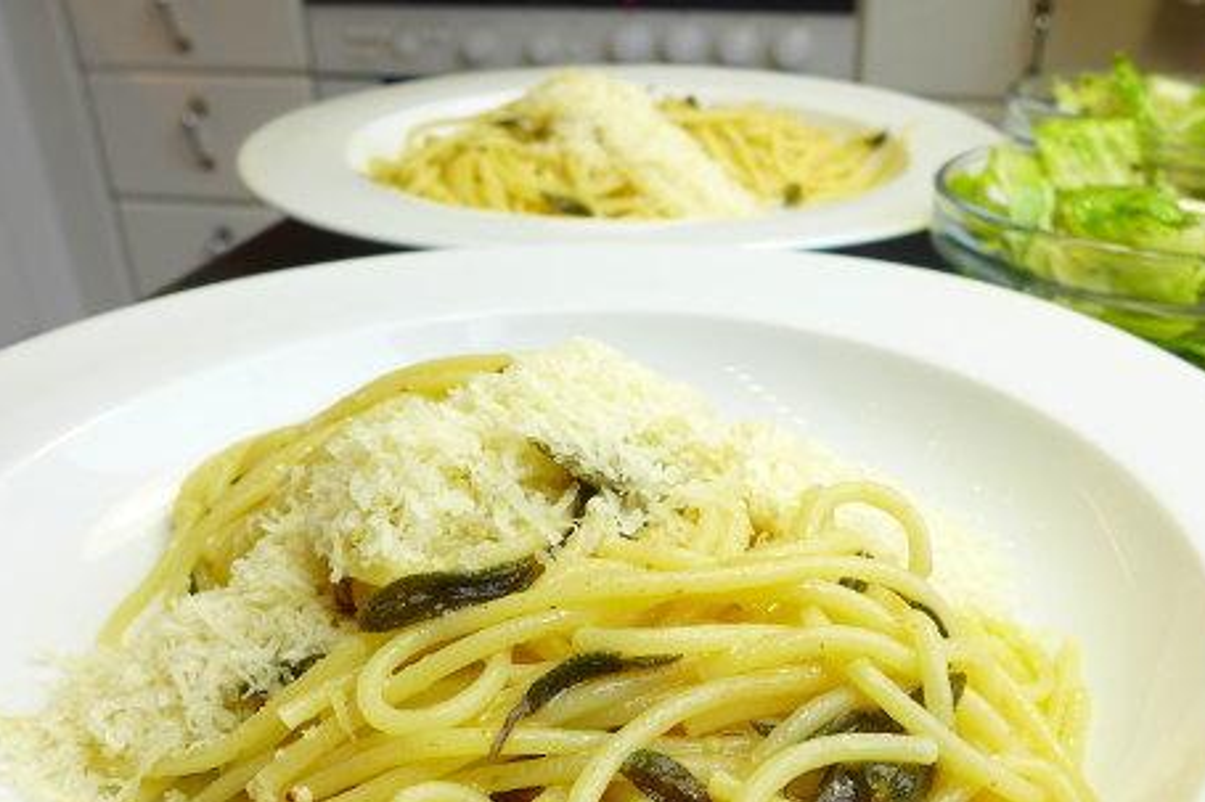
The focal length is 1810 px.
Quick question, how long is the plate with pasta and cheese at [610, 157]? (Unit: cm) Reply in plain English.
It comes to about 31 cm.
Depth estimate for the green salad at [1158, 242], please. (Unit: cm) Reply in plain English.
About 58 cm from the camera.
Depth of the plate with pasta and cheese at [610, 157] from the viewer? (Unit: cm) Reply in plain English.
73 cm, roughly.
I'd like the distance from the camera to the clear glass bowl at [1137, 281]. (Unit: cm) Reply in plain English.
The depth is 56 cm.
